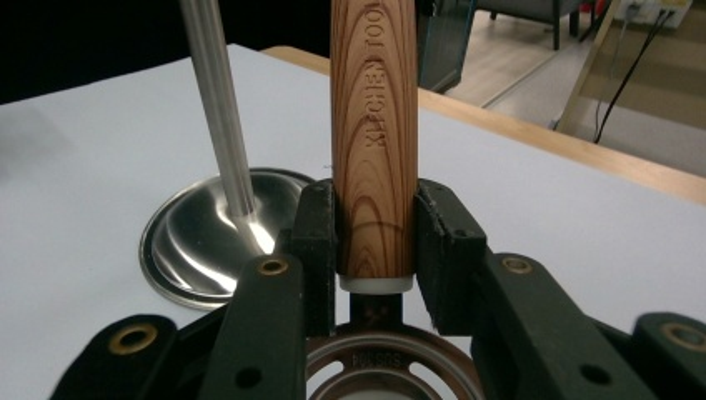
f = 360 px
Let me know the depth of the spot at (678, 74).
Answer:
45.6 in
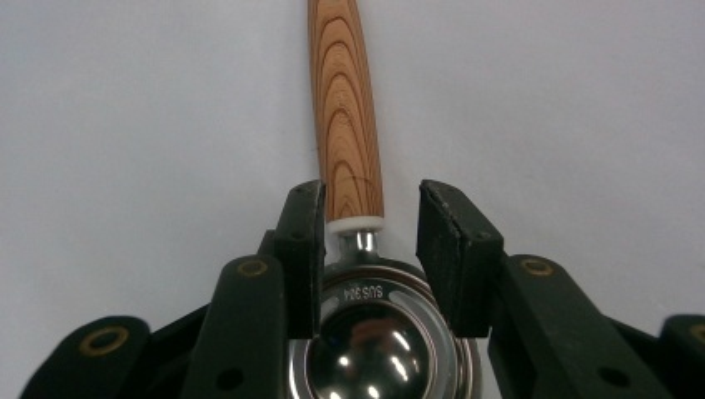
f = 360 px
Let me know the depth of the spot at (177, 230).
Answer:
5.6 in
